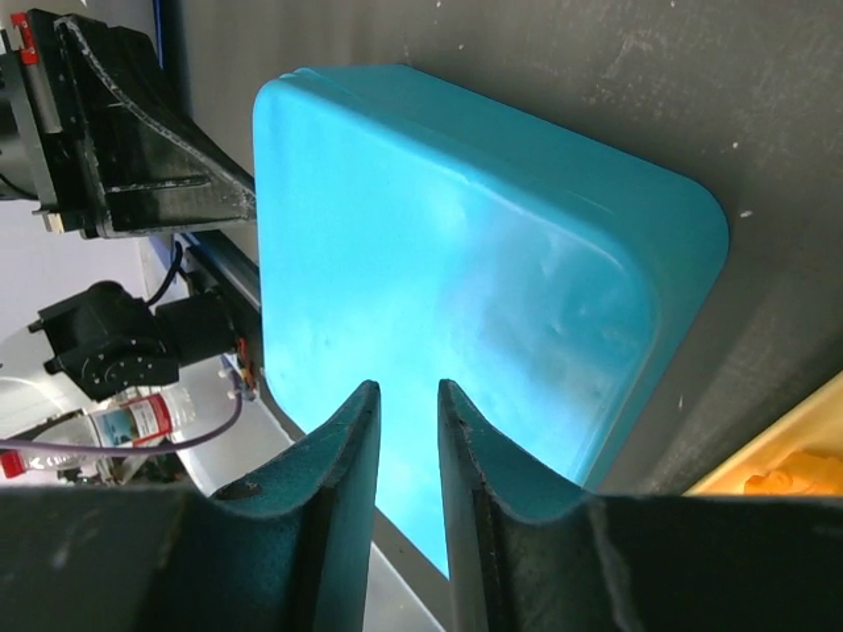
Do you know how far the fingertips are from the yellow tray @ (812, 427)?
about 12.3 cm

